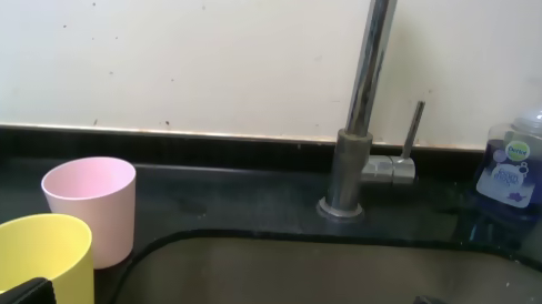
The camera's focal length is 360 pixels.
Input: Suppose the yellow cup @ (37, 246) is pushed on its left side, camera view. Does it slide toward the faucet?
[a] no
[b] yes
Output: [b] yes
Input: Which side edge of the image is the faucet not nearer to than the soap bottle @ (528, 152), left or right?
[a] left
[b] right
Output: [b] right
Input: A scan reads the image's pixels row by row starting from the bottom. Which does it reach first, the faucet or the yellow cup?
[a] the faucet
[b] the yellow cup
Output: [b] the yellow cup
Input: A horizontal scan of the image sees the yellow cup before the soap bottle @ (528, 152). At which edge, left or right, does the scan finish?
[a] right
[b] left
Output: [a] right
